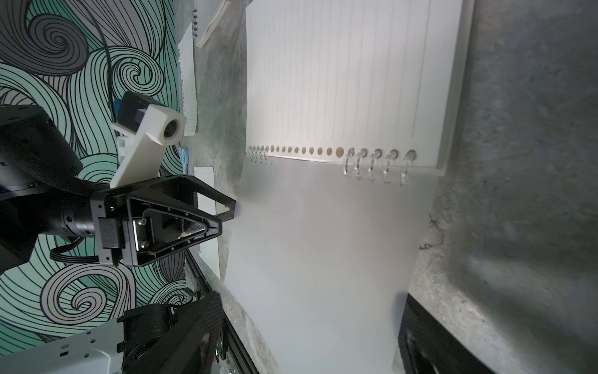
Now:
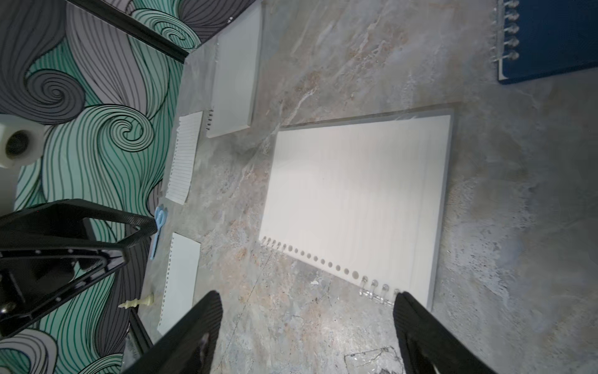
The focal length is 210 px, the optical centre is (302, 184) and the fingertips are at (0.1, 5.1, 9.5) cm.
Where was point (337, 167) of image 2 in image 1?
out of view
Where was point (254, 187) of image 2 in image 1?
[243, 77]
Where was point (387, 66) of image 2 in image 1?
out of view
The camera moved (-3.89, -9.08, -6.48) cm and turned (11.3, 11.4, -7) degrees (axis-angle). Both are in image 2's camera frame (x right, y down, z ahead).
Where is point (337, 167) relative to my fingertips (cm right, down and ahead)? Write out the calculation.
In image 1: out of view, so can't triangulate
Depth ≈ 24.3 cm
Right of the camera = (x − centre x) × depth ÷ focal length = (337 − 302) × 24.3 ÷ 210 = 4.0 cm
Down from the camera = (y − centre y) × depth ÷ focal length = (167 − 184) × 24.3 ÷ 210 = -2.0 cm
Offset = (right, down, depth) − fingertips = (4.0, -2.0, 24.3) − (0.1, 5.1, 9.5) = (3.9, -7.1, 14.8) cm
Would closing now pinch that exact spot? no
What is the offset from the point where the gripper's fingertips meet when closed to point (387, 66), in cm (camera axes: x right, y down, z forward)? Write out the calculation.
In image 1: out of view, so can't triangulate
Depth ≈ 22.2 cm
Right of the camera ≈ 8.9 cm
Down from the camera ≈ -11.6 cm
Offset = (right, down, depth) − fingertips = (8.9, -11.6, 22.2) − (0.1, 5.1, 9.5) = (8.8, -16.7, 12.7) cm
Would closing now pinch that exact spot? no
